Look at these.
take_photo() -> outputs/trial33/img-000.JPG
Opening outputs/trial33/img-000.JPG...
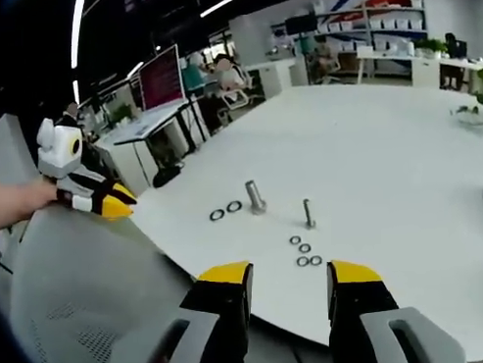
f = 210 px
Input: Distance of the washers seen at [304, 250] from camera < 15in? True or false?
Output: true
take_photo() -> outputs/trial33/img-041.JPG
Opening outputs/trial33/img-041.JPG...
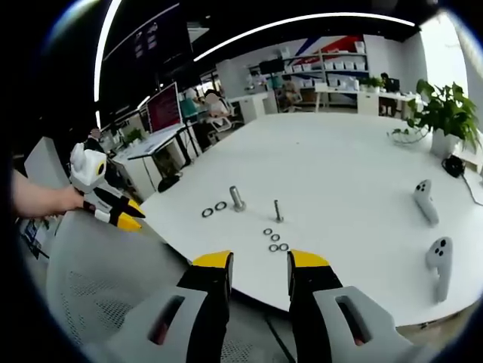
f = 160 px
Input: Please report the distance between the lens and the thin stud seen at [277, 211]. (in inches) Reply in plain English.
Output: The distance from the camera to the thin stud seen at [277, 211] is 12.7in.
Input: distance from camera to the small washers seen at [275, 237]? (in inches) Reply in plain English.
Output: Looking through the camera, the small washers seen at [275, 237] are about 12.2in away.
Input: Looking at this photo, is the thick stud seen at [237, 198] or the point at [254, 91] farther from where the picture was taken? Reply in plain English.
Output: Comparing the thick stud seen at [237, 198] with the point at [254, 91], the object at greater depth is the point at [254, 91].
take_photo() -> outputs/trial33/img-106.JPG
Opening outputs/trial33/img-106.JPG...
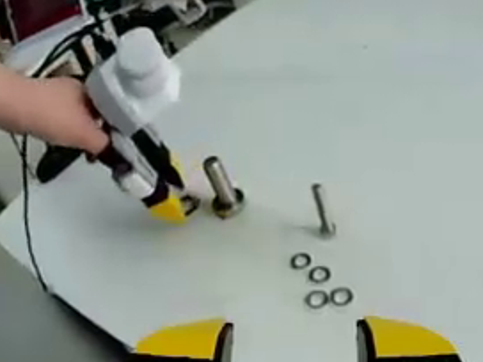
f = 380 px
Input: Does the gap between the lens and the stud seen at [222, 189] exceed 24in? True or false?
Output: false
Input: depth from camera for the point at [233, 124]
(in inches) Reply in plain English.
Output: From the viewpoint of this photo, the point at [233, 124] is 21.3in away.
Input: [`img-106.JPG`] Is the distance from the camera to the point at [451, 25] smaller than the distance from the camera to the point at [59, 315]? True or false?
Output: false
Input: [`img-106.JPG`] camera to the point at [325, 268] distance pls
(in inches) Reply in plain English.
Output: Looking through the camera, the point at [325, 268] is about 12.2in away.
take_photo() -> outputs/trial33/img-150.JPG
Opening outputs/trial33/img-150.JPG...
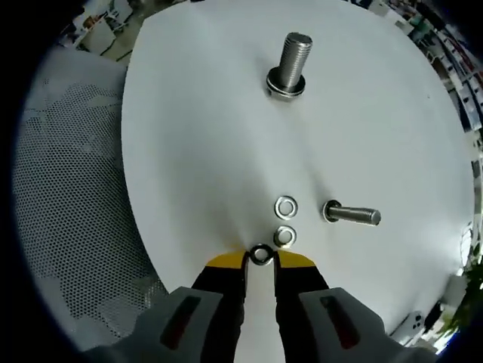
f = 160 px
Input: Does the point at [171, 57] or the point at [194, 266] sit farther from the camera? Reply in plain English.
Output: Measured from the camera, the farther of the point at [171, 57] and the point at [194, 266] is the point at [171, 57].
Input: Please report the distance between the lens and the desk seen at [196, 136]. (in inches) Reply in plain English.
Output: As far as I can tell, the desk seen at [196, 136] is 5.1in from the camera.
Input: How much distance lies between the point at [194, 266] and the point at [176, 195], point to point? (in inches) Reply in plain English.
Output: The distance separating the point at [194, 266] and the point at [176, 195] is roughly 2.5in.
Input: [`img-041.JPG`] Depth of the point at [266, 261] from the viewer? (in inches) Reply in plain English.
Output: The point at [266, 261] lies at roughly 10.6in from the camera.
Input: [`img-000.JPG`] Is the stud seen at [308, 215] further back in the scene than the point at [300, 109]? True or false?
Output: false
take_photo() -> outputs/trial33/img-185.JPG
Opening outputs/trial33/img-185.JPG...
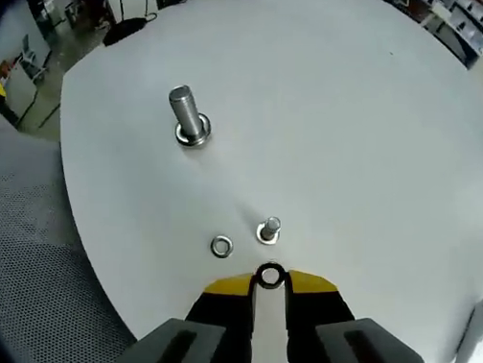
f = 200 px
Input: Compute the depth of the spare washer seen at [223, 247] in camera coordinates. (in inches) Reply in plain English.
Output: In this image, the depth of the spare washer seen at [223, 247] is roughly 6.6in.
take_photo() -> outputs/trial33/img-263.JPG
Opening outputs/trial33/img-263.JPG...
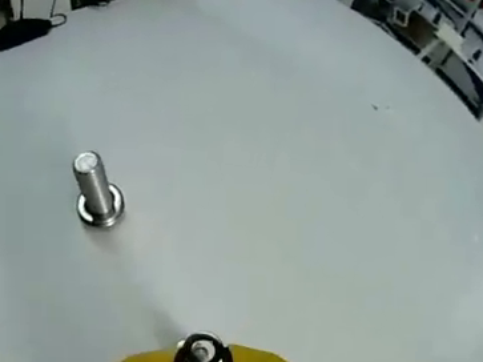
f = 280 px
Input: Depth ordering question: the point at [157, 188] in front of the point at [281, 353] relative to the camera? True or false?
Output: false
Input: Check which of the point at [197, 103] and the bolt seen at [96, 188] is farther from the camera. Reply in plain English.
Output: Between the point at [197, 103] and the bolt seen at [96, 188], the object deeper in the scene is the point at [197, 103].
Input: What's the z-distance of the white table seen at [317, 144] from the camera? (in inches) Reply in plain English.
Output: Relative to the camera, the white table seen at [317, 144] sits at a depth of 12.0in.
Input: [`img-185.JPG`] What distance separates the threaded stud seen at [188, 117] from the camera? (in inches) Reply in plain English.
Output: The distance between the lens and the threaded stud seen at [188, 117] is 6.4in.
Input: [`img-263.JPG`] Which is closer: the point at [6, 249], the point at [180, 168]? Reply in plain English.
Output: Of the point at [6, 249] and the point at [180, 168], the one in front from the camera's view is the point at [6, 249].
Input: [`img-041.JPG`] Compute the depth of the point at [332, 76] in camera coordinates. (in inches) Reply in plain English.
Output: The camera sees the point at [332, 76] at a depth of 142.5in.
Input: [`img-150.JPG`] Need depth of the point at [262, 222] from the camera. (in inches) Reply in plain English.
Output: The point at [262, 222] appears at a camera distance of 4.8in.
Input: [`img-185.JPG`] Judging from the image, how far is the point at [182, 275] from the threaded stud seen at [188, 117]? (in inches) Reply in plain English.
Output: The direct distance between the point at [182, 275] and the threaded stud seen at [188, 117] works out to 5.3in.
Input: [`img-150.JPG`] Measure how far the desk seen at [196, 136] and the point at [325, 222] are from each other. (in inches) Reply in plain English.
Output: distance from the desk seen at [196, 136] to the point at [325, 222] is roughly 5.3in
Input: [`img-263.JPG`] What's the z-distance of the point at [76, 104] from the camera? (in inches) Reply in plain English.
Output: Seen from the camera, the point at [76, 104] lies at a depth of 10.1in.
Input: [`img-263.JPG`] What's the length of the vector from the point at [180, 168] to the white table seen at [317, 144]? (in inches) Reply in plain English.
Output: Taking depth into account, the point at [180, 168] and the white table seen at [317, 144] are 6.1in apart.
